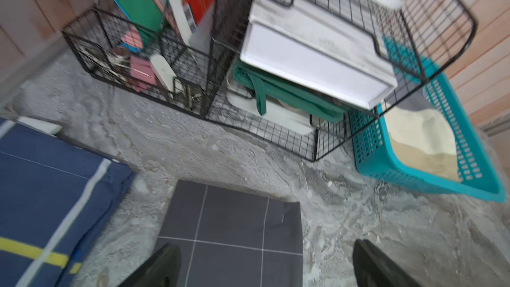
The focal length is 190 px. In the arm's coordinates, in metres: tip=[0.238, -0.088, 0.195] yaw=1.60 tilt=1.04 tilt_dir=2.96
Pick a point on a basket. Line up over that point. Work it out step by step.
Basket: at (379, 164)
Spot straight below the gripper: (222, 253)
Offset right in the image ≈ 0.242 m
Offset up in the image ≈ 0.121 m
Image right, in the arm's axes = (cos(yaw), sin(yaw)) = (cos(1.60), sin(1.60)) = (-0.029, 1.000)
Image up, in the arm's axes = (-sin(yaw), cos(yaw)) = (-1.000, -0.029)
Move = offset right · image right + offset up · image up = 0.242 · (-0.029, 1.000) + 0.121 · (-1.000, -0.029) = (-0.128, 0.238) m
Goal = tip + move = (0.238, -0.088) + (-0.128, 0.238) = (0.110, 0.150) m
Distance to move = √((-0.128)² + 0.238²) = 0.270 m
Lined up already (within 0.02 m)? 0.270 ≥ 0.02, so no
